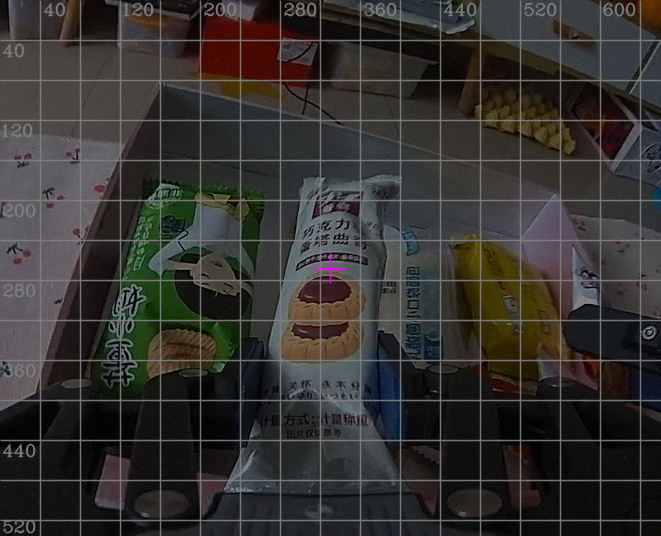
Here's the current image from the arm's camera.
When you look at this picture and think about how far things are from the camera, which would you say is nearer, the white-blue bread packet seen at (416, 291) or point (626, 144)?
The white-blue bread packet seen at (416, 291).
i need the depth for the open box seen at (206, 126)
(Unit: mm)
266 mm.
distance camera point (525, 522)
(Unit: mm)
59 mm.
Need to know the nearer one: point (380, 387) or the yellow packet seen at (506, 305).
Point (380, 387).
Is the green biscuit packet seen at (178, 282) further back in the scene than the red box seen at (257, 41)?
No.
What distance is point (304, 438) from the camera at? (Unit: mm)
118 mm.
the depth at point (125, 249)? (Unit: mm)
193 mm.
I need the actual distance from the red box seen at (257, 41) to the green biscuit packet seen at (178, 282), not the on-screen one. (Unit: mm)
856 mm.
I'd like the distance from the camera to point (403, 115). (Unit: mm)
1054 mm.
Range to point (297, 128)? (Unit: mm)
274 mm.
